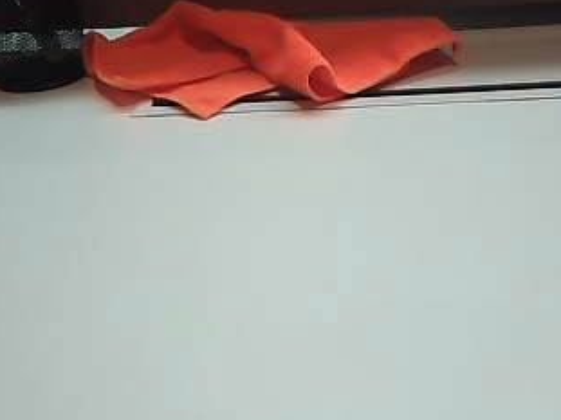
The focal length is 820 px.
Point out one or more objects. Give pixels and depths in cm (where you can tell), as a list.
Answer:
- orange cloth [260, 53]: 62.1 cm
- black mesh pen cup [26, 20]

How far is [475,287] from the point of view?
38.5 centimetres

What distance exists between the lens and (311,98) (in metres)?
0.597

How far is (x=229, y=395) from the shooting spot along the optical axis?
334 millimetres

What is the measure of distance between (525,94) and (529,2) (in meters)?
0.137

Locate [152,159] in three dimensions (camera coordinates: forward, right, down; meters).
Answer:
(0.532, -0.083, -0.033)

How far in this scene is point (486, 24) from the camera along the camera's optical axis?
0.708 m

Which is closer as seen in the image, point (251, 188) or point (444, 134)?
point (251, 188)

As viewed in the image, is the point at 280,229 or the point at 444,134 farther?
the point at 444,134

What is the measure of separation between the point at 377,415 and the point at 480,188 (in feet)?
0.625

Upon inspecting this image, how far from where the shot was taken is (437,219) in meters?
0.441

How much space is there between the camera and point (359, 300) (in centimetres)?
38.3

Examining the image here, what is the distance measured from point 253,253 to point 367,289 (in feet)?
0.221

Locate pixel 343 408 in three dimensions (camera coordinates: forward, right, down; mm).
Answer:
(322, 25, 79)

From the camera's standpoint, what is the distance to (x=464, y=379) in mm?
331

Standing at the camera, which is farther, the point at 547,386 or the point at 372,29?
the point at 372,29

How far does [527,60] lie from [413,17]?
107 mm

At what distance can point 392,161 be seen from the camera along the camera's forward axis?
0.503 metres
